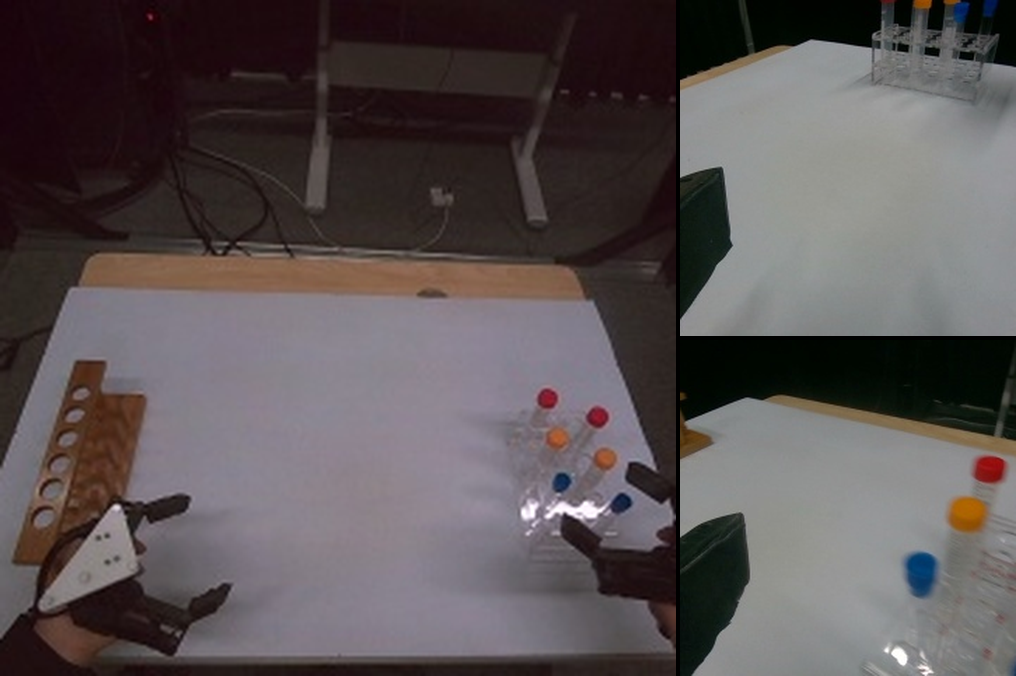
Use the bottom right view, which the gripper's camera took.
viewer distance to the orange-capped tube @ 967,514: 16.8 centimeters
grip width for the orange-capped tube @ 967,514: 1.6 centimeters
